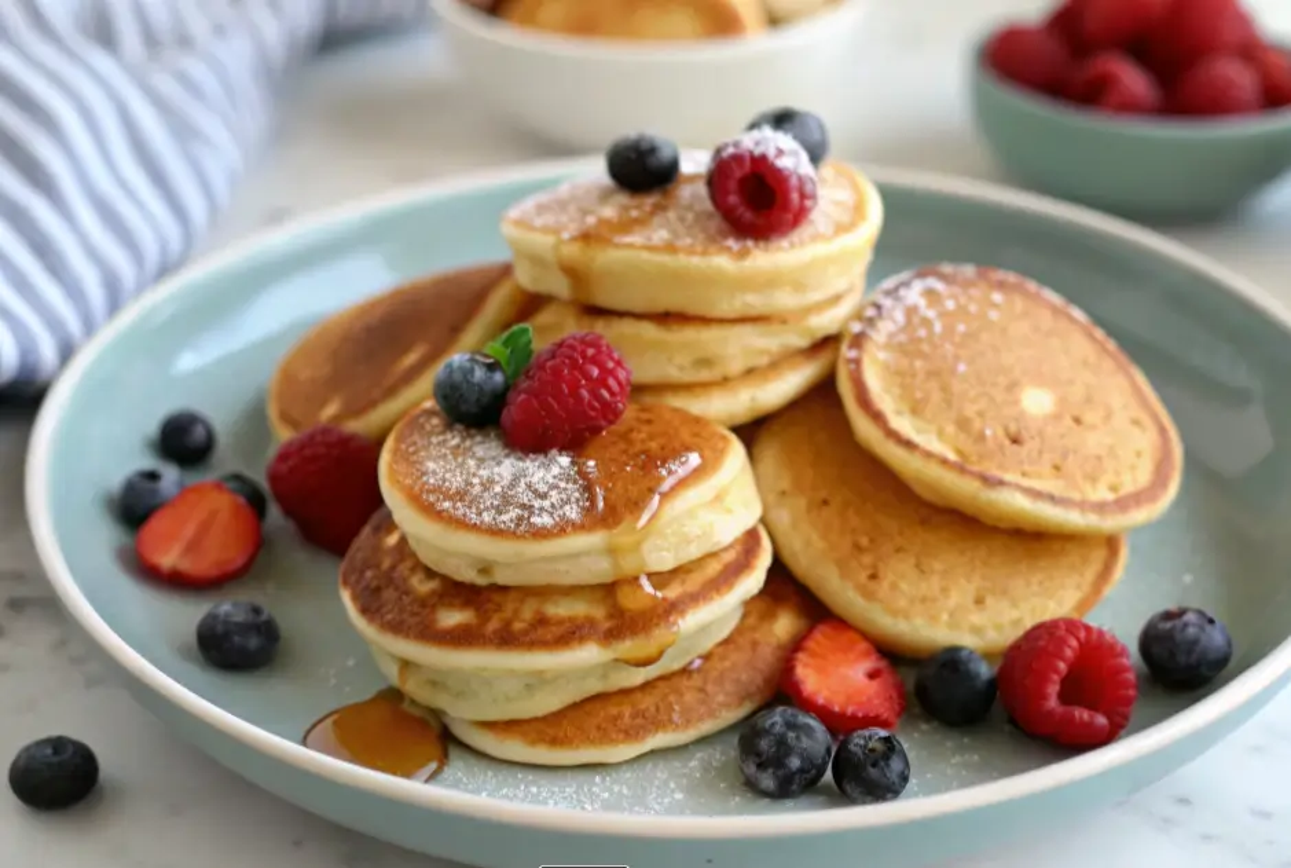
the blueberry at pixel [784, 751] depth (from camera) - 34 cm.
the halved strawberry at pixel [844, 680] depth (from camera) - 36 cm.
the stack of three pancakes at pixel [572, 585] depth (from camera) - 35 cm.
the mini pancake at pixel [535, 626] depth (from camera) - 35 cm.
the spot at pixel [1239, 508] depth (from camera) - 41 cm.
